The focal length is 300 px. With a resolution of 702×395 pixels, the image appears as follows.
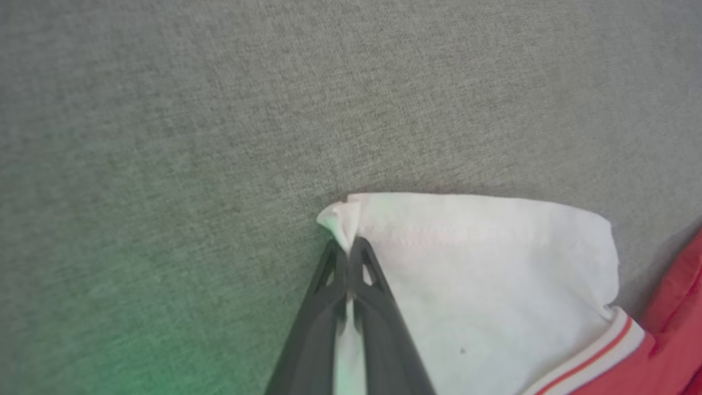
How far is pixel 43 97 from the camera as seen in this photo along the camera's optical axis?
67 millimetres

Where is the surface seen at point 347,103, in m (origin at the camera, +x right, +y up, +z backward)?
(-0.001, 0.030, -0.096)

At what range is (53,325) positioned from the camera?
64 mm

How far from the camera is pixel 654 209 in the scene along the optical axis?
0.173 m

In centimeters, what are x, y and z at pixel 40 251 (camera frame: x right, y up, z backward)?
(-7.0, -1.2, -6.4)

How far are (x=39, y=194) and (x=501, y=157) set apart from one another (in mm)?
144

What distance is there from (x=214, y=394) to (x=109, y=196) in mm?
57

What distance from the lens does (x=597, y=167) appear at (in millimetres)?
149

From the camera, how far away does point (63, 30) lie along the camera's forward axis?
0.230ft

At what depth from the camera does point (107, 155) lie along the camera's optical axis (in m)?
0.071

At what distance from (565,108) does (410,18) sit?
0.293 ft

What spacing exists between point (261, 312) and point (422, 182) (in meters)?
0.066

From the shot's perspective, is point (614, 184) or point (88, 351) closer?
point (88, 351)

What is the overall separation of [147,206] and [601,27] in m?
0.228

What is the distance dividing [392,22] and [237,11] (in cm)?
5.1

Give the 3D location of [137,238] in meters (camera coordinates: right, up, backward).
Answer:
(-0.052, -0.010, -0.072)

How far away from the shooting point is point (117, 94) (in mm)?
73

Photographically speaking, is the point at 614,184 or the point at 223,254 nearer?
the point at 223,254

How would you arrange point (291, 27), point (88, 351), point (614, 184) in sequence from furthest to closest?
point (614, 184)
point (291, 27)
point (88, 351)

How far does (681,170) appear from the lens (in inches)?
7.59

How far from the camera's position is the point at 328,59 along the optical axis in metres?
0.095

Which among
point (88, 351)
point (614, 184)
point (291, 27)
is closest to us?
point (88, 351)

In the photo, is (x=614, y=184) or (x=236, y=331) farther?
(x=614, y=184)
